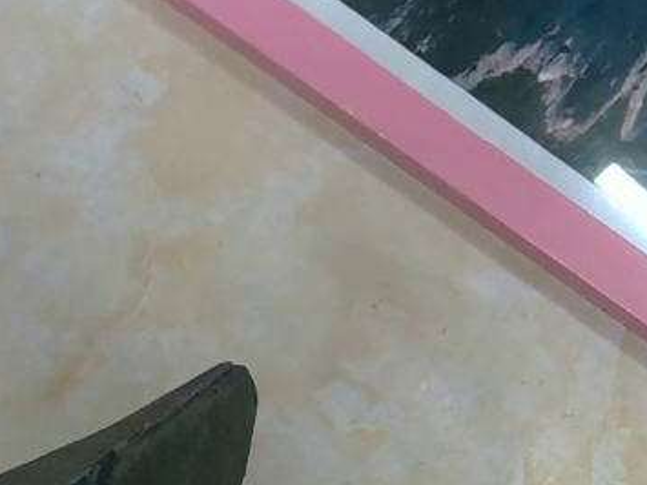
**If I'm looking through this camera, how far away is the spot at (602,192)? No need to be exact.**
10 inches

**For this image, is the spot at (192,334) less than 23 inches away from the camera? (Y/N)**
Y

**Measure the straight-line distance from the spot at (192,334) to the spot at (602,192). No need to be exact.**
6 inches

**Please give distance of the spot at (420,420) from the spot at (15,86). No need to be exact.**
7 inches

